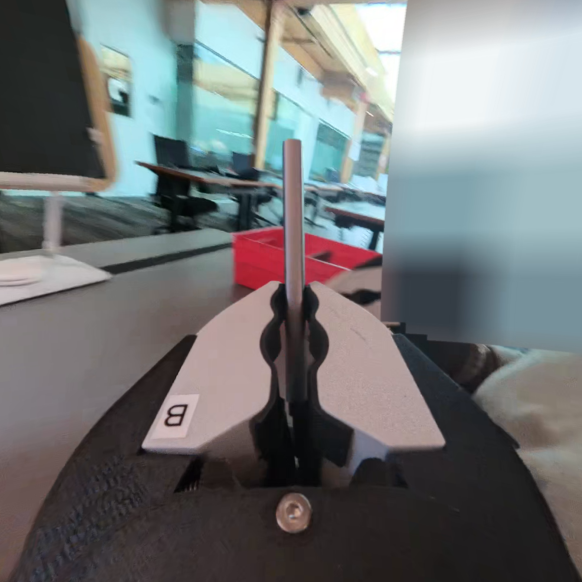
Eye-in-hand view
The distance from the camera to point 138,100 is 492.6 cm.
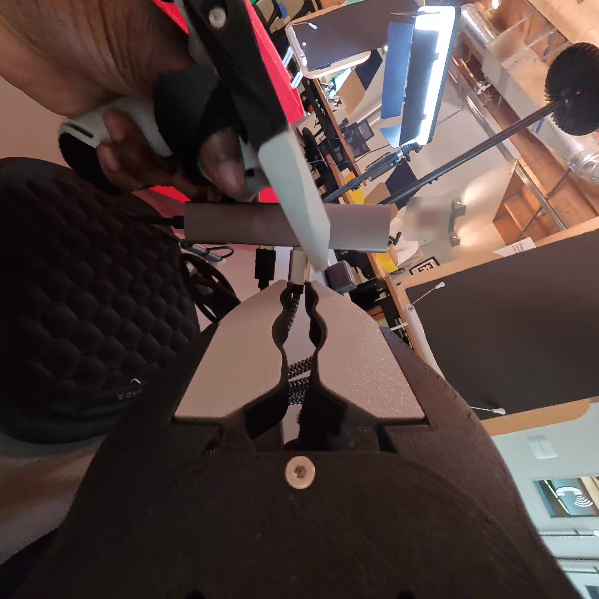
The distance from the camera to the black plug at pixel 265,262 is 13.6 cm.
